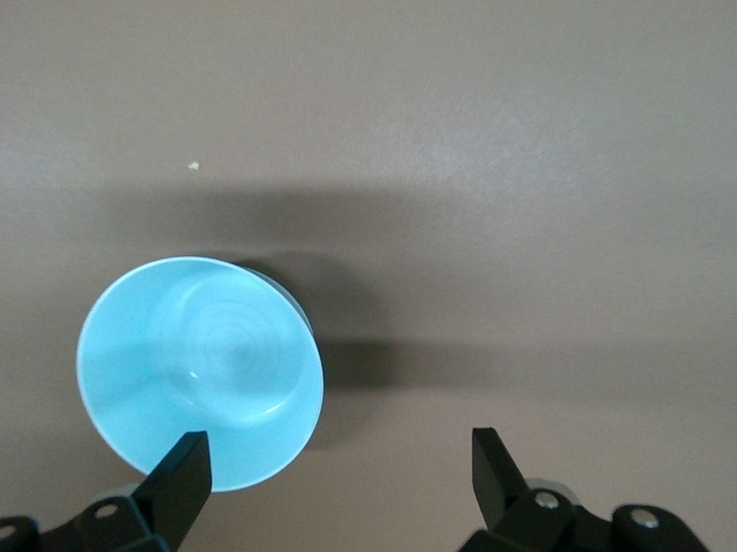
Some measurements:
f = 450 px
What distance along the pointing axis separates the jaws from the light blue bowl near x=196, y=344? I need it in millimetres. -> 100mm
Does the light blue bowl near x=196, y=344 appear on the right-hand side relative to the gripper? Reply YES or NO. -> NO
